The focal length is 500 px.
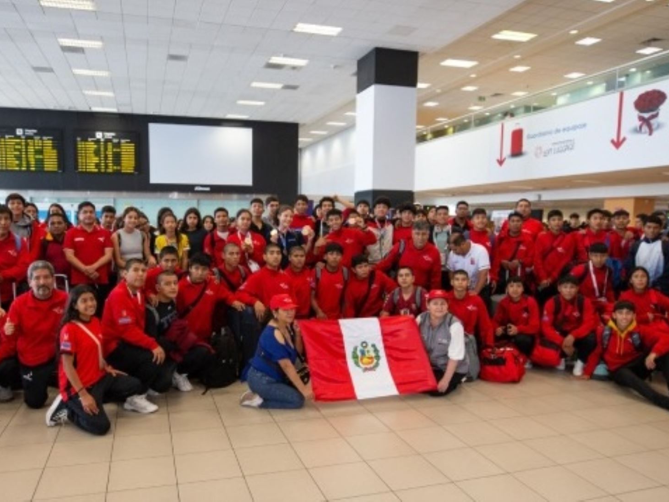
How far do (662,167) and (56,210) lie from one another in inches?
417

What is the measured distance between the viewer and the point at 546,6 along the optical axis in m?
8.59

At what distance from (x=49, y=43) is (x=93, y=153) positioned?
17.9ft

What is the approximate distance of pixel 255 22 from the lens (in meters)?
8.12

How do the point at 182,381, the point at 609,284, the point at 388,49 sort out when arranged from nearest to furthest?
1. the point at 182,381
2. the point at 609,284
3. the point at 388,49

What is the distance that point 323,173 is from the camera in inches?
890

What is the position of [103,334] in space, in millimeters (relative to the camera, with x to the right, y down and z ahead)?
(-2067, 751, 4402)

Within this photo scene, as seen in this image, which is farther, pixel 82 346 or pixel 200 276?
pixel 200 276

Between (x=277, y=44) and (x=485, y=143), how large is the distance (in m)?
7.92

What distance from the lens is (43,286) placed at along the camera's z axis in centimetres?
426

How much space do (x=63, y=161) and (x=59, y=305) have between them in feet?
36.4

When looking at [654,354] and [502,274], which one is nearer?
[654,354]

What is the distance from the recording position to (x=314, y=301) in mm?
5468

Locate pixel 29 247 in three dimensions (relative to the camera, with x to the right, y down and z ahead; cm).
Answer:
(-346, -4, 555)

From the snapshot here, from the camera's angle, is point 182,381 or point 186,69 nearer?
point 182,381

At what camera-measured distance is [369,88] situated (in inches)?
388

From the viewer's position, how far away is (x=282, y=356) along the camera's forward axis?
436 centimetres

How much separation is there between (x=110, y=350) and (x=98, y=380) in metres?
0.43

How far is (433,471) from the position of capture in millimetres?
3401

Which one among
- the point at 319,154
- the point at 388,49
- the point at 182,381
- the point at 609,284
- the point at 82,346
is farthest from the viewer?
the point at 319,154

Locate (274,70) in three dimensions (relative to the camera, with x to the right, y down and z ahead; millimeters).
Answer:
(-1304, -3917, 10789)

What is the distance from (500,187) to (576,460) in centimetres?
1341

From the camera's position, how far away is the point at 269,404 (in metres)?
4.44
